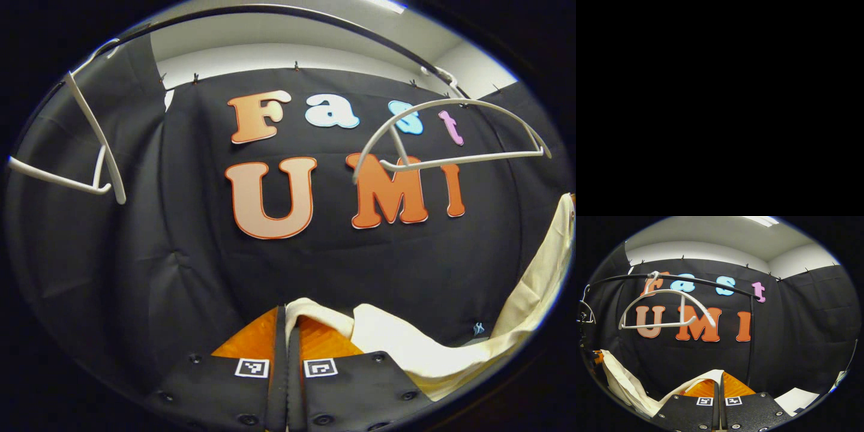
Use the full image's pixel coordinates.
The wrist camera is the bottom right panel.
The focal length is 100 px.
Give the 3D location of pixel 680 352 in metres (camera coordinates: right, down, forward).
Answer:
(-0.344, 0.284, 0.754)

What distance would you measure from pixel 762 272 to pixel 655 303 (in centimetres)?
143.9

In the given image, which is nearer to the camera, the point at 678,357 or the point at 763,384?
the point at 678,357

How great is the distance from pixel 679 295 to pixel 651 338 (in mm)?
523

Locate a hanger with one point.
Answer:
(587, 311)

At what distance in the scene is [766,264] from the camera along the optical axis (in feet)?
5.938

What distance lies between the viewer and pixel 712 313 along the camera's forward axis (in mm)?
866

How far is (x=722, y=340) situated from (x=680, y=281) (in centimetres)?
77.1

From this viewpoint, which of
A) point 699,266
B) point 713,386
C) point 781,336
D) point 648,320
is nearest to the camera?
point 713,386

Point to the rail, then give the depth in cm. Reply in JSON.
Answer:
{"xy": [704, 282], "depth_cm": 31.5}

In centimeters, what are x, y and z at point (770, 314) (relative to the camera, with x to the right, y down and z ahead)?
(63.2, -13.5, 106.0)

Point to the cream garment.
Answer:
(623, 384)

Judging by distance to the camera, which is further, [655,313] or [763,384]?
[763,384]

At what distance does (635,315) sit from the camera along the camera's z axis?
0.632 m

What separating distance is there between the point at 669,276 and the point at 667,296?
62.3 centimetres

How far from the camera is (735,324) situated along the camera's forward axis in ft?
3.009

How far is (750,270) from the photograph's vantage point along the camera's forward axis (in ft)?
3.481

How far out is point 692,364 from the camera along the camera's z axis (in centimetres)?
76.3

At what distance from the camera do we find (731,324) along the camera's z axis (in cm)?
90.3

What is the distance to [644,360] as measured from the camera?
0.638 m
